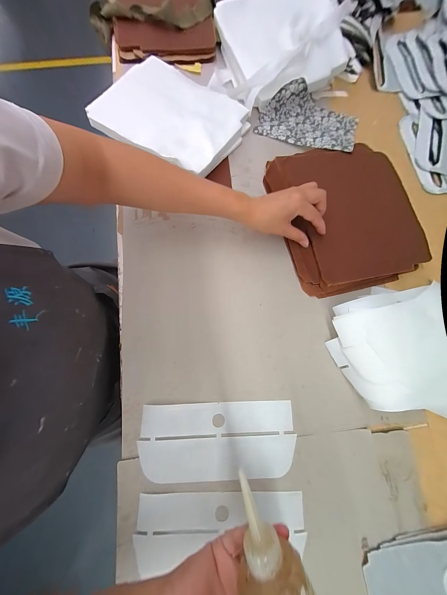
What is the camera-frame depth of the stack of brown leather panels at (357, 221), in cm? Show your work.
Edge pixels: (319, 149), (370, 286)
True size across the line of sight ≈ 26.7 cm
Size in pixels = √((370 − 319)² + (286 − 149)²) = 146 px
Focal length ≈ 200 px
Depth = focal length × true size / size in pixels = 200 × 26.7 / 146 = 36.6 cm
